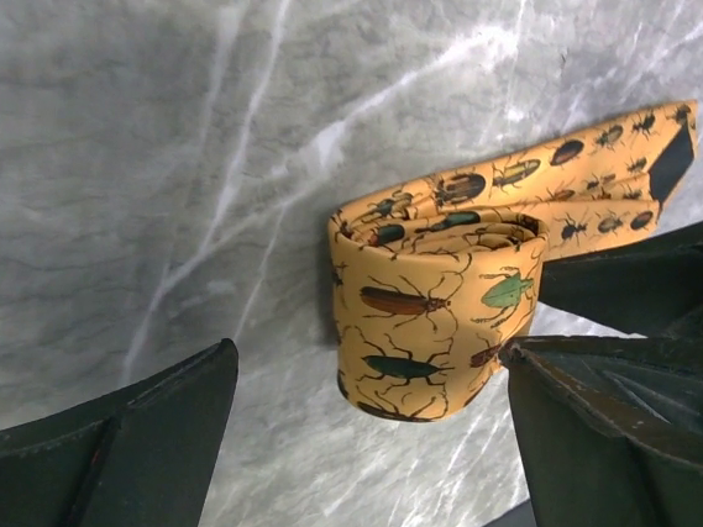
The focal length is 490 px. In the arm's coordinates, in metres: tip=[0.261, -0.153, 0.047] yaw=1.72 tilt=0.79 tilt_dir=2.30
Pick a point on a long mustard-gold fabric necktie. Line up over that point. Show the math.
Long mustard-gold fabric necktie: pixel (445, 289)
Going straight down, the gripper lands at: (354, 344)
Gap right in the picture: about 0.019 m
Gap up in the picture: about 0.022 m
Picture right, in the arm's axes = (cos(yaw), sin(yaw)) = (cos(1.72), sin(1.72)) = (-0.149, 0.989)
Picture up, in the arm's axes = (-sin(yaw), cos(yaw)) = (-0.989, -0.149)
Move = gap right * picture right + gap up * picture up = 0.019 * (-0.149, 0.989) + 0.022 * (-0.989, -0.149) = (-0.025, 0.016) m
Goal = tip + move = (0.261, -0.153) + (-0.025, 0.016) = (0.236, -0.137) m
Length of the move = sqrt((-0.025)^2 + 0.016^2) = 0.030 m
Lined up already (within 0.02 m)? 0.030 >= 0.02, so no
